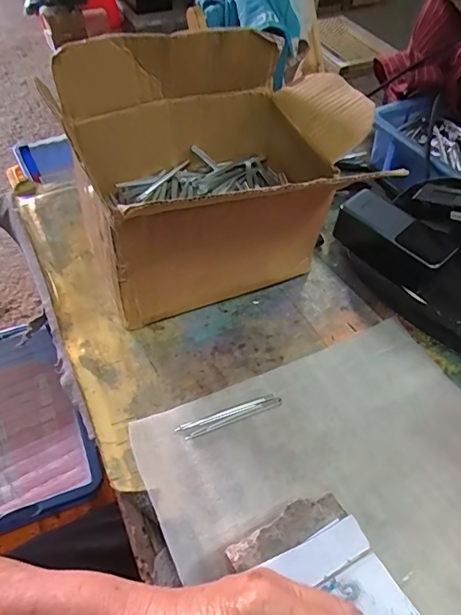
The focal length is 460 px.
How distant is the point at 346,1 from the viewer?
6.291ft

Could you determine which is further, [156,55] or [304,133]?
[304,133]

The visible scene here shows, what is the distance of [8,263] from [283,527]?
107.6 centimetres

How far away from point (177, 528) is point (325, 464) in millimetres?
134

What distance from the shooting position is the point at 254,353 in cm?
46.4

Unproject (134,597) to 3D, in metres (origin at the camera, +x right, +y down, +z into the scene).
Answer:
(-0.047, 0.144, 0.228)

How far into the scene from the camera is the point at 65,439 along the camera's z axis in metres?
0.66

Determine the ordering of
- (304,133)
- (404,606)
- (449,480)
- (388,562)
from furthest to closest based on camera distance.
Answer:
1. (304,133)
2. (449,480)
3. (388,562)
4. (404,606)

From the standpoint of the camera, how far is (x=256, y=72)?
449mm

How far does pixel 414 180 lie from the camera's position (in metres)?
0.56

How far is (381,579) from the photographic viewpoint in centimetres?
30.6

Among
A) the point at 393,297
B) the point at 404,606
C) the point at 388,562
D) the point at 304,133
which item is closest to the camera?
the point at 404,606

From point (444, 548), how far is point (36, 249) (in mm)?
499

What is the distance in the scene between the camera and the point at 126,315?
454 mm

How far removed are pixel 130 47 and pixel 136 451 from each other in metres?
0.34

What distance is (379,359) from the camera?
46.4cm

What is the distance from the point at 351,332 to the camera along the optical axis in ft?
1.58

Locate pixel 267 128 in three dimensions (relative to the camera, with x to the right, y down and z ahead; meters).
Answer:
(0.040, -0.196, 0.503)

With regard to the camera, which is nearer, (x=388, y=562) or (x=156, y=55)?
(x=388, y=562)

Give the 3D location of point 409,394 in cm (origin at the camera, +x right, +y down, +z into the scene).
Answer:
(17.2, 8.4, 44.2)

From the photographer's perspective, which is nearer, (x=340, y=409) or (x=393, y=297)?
(x=340, y=409)

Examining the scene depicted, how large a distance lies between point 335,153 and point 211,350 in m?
0.22

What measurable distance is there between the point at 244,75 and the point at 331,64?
0.88 meters
